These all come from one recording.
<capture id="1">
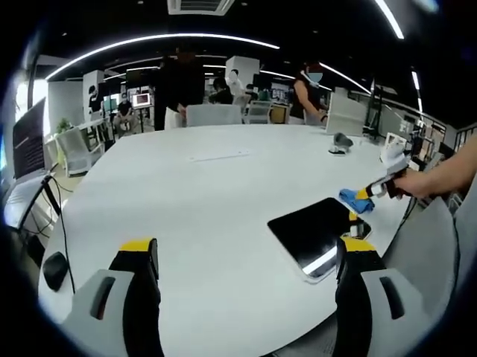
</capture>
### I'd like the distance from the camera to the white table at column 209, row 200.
15.5 inches

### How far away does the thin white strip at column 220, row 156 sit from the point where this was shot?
25.8 inches

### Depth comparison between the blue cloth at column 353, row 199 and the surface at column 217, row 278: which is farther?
the blue cloth at column 353, row 199

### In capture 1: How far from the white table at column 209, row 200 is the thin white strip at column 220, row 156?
11.8 inches

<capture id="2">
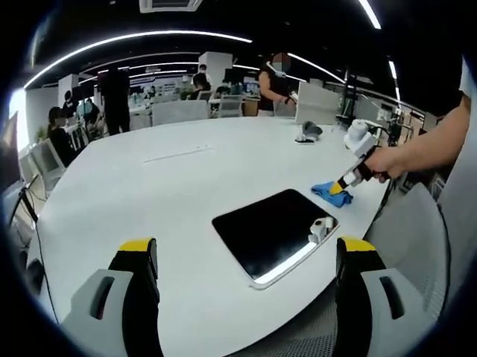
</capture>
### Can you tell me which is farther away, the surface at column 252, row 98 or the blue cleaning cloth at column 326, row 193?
the surface at column 252, row 98

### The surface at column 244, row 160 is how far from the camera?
22.5 inches

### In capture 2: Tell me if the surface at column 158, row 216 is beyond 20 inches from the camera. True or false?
false

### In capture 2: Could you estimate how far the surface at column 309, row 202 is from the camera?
14.3 inches

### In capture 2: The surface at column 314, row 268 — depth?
8.5 inches

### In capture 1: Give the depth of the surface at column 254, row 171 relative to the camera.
21.5 inches

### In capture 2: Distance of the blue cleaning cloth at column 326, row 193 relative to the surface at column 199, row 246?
13.0 inches

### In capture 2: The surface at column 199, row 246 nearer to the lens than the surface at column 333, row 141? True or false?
true

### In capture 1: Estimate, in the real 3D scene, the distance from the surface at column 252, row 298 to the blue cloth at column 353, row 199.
14.7 inches

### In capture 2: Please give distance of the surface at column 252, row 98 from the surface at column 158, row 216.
176.3 inches

